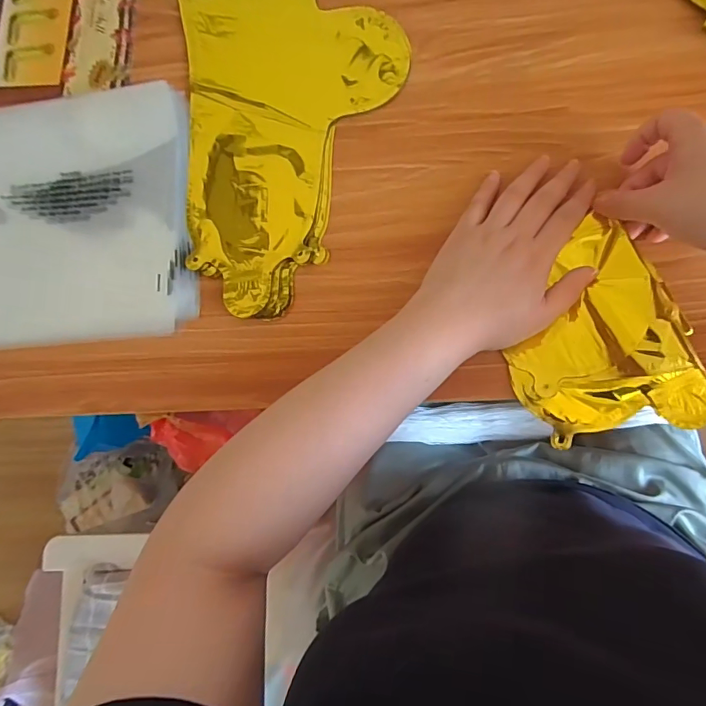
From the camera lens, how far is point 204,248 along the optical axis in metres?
0.404

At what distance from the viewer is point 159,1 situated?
1.473 feet

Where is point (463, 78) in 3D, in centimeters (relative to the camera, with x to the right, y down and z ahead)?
(9.4, -23.2, 37.7)

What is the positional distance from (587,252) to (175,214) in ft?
1.113

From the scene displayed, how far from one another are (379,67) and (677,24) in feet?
0.794

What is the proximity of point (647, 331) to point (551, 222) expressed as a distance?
0.349 ft

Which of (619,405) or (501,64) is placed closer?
(619,405)

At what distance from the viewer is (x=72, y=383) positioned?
42.7cm

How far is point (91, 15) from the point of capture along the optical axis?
0.453 meters

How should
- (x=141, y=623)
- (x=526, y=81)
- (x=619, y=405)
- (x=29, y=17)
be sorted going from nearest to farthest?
(x=141, y=623) → (x=619, y=405) → (x=526, y=81) → (x=29, y=17)

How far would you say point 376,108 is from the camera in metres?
0.393

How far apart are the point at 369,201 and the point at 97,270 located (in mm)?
238

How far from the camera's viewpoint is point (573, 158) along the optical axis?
34.9 centimetres

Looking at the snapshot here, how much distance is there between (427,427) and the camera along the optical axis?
59.8 centimetres

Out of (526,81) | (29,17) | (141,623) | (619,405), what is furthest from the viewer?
(29,17)

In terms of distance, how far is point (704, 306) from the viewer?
1.085 feet

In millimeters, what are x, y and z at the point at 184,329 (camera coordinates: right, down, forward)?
(-136, -21, 404)

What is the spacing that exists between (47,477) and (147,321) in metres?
1.644

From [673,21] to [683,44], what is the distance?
2.3cm

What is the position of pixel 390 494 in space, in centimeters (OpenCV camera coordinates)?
(4.7, 16.4, 54.8)

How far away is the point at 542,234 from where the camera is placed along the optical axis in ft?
1.086

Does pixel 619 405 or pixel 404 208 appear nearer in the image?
pixel 619 405

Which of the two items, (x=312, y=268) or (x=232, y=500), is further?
(x=312, y=268)
